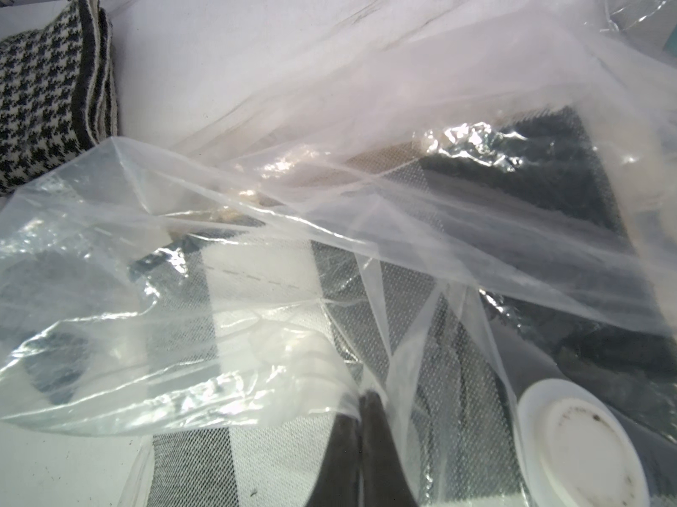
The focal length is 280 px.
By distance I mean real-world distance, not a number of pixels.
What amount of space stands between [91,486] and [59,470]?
0.043 m

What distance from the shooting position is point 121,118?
14.62 inches

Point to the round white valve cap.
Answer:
(580, 443)

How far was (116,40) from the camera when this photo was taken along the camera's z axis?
0.399m

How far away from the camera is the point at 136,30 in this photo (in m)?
0.392

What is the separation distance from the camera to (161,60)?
0.370 metres

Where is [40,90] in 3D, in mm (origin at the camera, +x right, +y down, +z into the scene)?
(-348, -179, 358)

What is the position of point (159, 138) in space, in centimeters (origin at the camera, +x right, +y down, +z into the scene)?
(-20.8, -12.5, 34.8)

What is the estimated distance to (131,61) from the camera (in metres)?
0.384

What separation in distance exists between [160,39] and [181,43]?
3.5 centimetres

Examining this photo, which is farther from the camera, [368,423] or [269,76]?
[269,76]

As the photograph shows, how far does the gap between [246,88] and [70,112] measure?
190 mm

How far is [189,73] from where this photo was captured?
35.4 cm

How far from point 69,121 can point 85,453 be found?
325 millimetres

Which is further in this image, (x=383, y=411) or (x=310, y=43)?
(x=310, y=43)

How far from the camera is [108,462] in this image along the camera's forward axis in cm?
29.9

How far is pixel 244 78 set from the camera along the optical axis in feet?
1.082

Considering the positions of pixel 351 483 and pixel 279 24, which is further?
pixel 279 24
